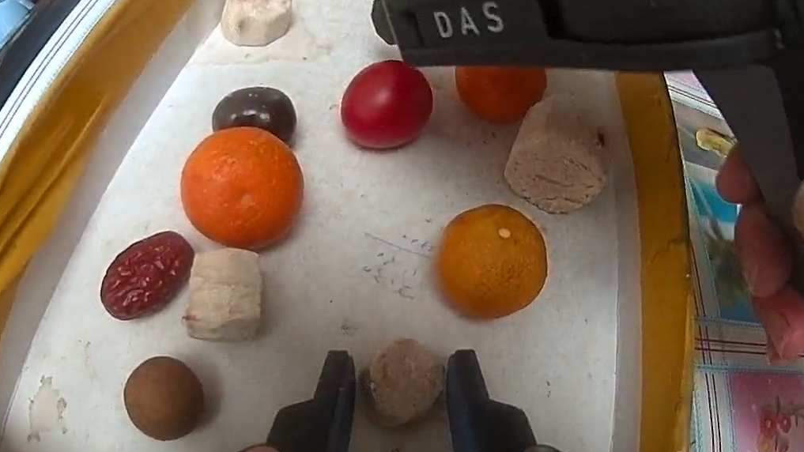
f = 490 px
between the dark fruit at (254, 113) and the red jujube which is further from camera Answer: The farther one is the dark fruit.
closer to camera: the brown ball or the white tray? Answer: The brown ball is nearer the lens.
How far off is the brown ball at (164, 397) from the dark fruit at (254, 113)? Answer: Straight line: 90 millimeters.
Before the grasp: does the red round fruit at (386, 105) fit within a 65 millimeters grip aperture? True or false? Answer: True
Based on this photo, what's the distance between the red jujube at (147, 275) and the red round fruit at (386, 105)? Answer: Around 91 millimeters.
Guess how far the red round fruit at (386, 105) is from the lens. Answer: Estimated at 155 millimeters.
